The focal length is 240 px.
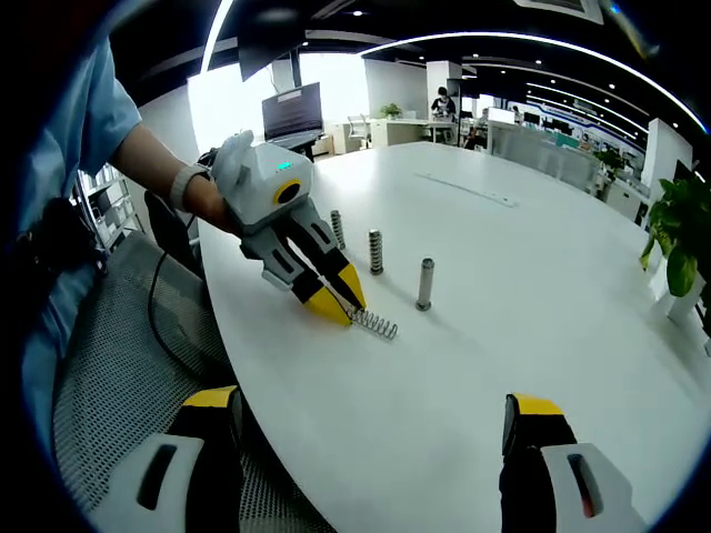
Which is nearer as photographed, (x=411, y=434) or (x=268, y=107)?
(x=411, y=434)

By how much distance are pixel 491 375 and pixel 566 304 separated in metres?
0.16

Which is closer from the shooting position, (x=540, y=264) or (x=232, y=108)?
(x=540, y=264)

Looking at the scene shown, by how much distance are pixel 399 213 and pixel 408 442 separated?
37.1 cm

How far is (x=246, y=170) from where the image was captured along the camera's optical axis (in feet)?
0.49

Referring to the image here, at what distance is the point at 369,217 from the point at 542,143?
1.03 meters

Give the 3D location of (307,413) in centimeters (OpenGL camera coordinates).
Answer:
(-4.9, -10.8, -16.9)

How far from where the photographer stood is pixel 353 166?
73.1 cm

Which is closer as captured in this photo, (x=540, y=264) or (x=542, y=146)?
(x=540, y=264)

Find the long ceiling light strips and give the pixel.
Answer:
(501,34)

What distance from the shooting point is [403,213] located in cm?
41.9

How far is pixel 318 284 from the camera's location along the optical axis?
21.9 centimetres

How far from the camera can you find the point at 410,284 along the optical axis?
0.28 m

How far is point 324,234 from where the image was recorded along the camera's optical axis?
235 millimetres

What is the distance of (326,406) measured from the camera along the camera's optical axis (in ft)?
0.57

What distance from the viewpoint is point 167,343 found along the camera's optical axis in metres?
0.18

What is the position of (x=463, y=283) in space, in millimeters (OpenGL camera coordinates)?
(118, -2, -269)

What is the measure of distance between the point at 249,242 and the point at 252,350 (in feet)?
0.36
